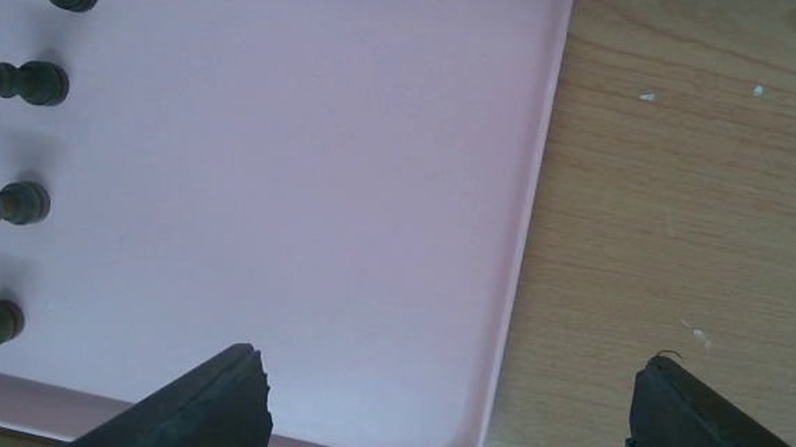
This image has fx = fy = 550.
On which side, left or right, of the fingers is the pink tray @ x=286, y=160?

left

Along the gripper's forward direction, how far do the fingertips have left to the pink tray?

about 106 millimeters

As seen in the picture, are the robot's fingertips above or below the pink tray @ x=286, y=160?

below

